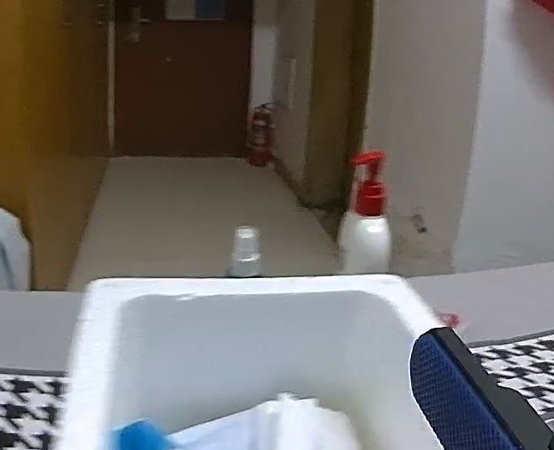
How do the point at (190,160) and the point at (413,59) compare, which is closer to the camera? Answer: The point at (413,59)
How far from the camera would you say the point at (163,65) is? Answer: 3.71 metres
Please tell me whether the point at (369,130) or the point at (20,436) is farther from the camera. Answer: The point at (369,130)
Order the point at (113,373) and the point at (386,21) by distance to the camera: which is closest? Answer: The point at (113,373)
